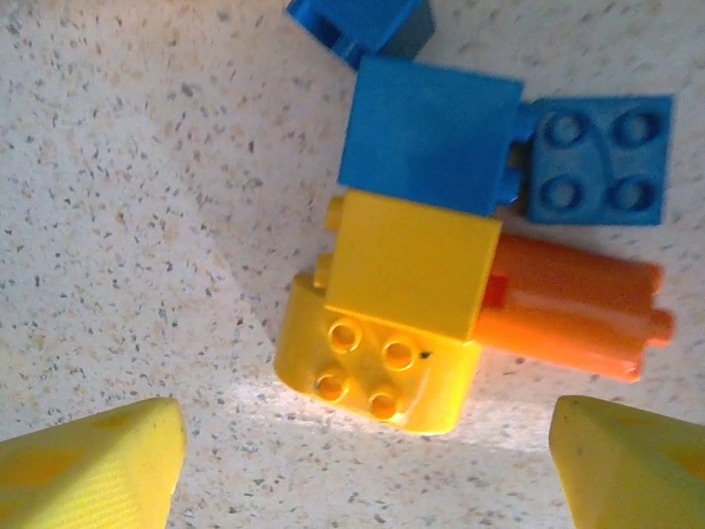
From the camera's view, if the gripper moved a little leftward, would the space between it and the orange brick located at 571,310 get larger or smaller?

larger

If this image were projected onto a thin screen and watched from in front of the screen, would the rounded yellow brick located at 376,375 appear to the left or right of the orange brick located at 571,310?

left

